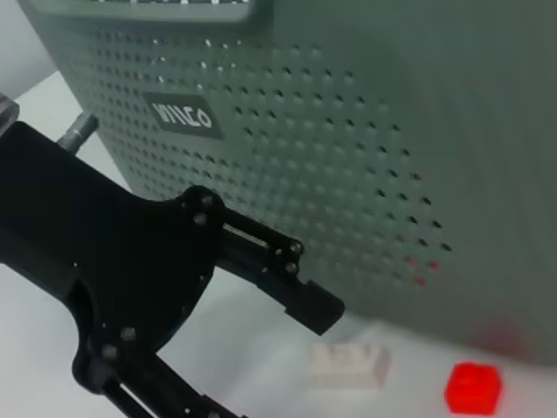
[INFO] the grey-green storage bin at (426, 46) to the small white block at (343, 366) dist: 0.17 m
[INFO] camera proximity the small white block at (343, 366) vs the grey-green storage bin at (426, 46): the grey-green storage bin
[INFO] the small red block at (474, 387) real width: 0.02 m
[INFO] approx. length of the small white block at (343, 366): 0.03 m
